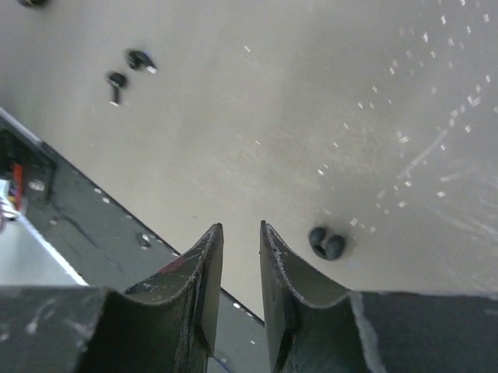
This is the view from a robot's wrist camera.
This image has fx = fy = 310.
* **the curved earbud at column 137, row 58 separation from fingertips:** 22 cm.
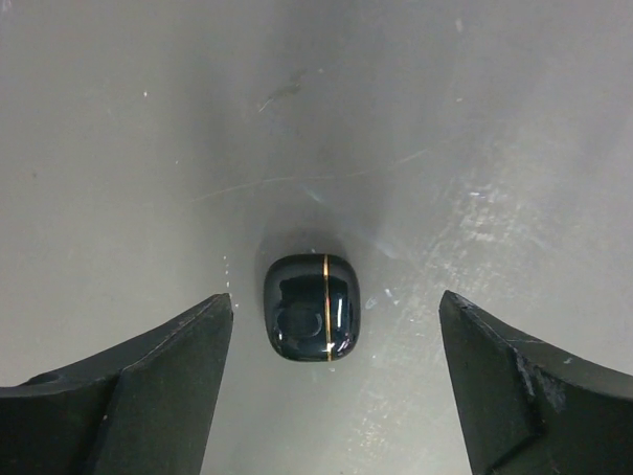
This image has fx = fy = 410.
* **the glossy black oval charging case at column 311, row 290 separation from fingertips:** 3 cm.
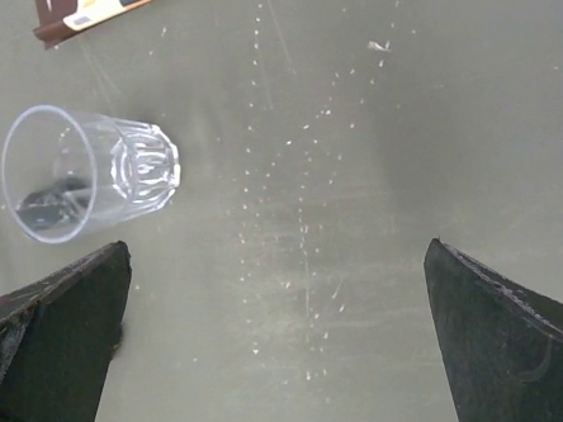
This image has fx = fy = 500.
* **the cup separation from fingertips:** 26 cm.
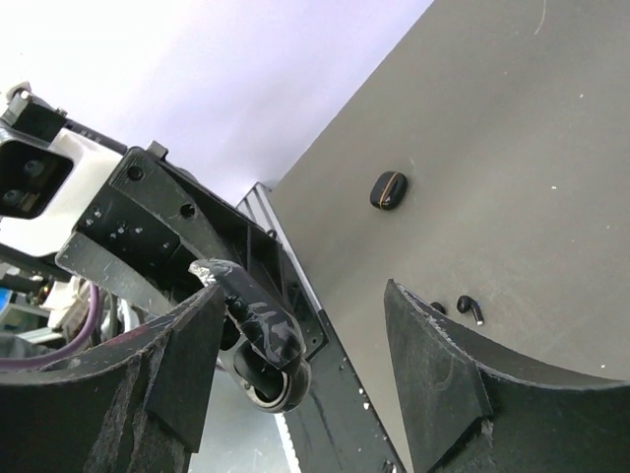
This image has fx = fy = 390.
* **the curved earbud at column 467, row 304 separation from fingertips:** 28 cm.
